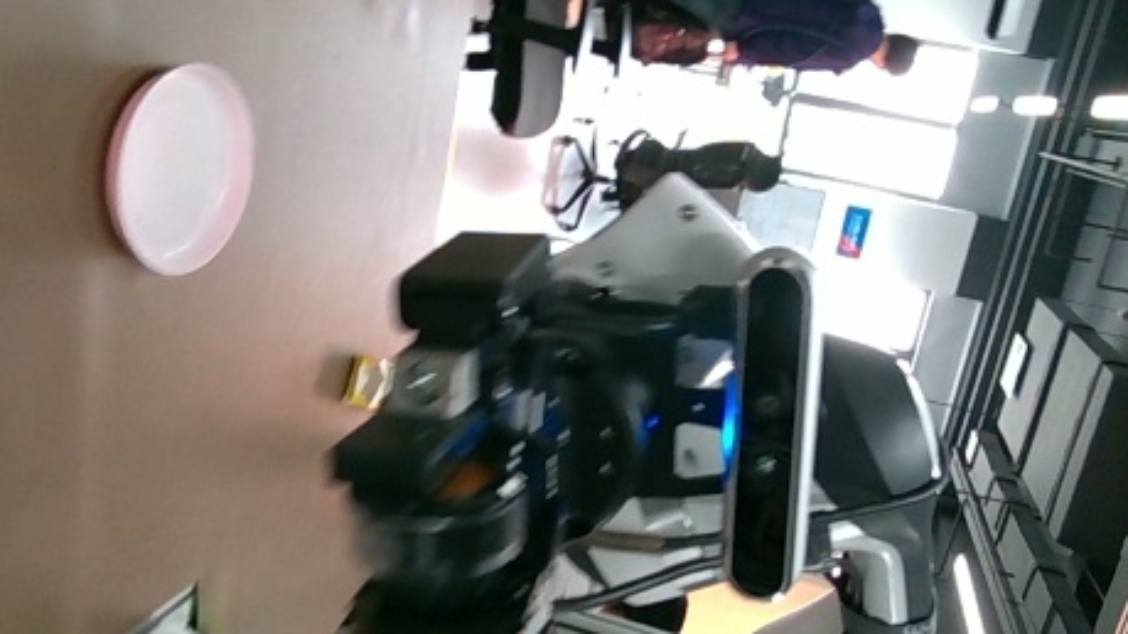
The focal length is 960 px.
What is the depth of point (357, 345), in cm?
135.3
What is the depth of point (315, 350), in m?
1.225
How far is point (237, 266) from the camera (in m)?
0.998
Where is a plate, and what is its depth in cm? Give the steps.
Position in the image: (178, 163)
Edges: (179, 67), (179, 273)
Span in pixels = 273 - 67 = 206 px
True span: about 18.7 cm
Depth = focal length * true span / span in pixels = 960 * 18.7 / 206 = 87.1 cm
